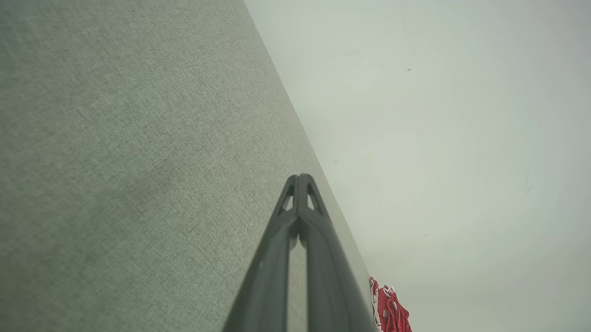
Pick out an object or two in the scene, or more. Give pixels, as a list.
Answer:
- garment (390,308)

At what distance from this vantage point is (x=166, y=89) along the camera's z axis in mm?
183

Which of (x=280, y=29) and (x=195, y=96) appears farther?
(x=280, y=29)

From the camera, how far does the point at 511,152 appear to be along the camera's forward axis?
1.920 ft

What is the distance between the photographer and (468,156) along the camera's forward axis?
61.8 cm

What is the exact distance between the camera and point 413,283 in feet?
3.023

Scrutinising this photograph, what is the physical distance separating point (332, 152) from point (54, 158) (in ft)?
1.965

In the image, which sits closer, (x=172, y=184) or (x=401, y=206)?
(x=172, y=184)

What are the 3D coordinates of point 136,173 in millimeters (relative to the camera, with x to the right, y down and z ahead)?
(-107, -2, 146)

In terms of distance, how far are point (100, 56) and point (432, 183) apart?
2.525ft

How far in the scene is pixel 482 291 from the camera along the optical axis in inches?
33.46

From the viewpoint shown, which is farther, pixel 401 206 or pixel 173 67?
pixel 401 206

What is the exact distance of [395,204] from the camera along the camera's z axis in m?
0.729

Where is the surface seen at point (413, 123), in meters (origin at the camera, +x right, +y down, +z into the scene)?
(0.313, -0.141, 0.591)

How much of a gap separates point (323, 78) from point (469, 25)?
1.103 ft

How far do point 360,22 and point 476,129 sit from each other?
0.408 meters

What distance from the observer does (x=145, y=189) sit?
5.88 inches

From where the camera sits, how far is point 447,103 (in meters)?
0.556
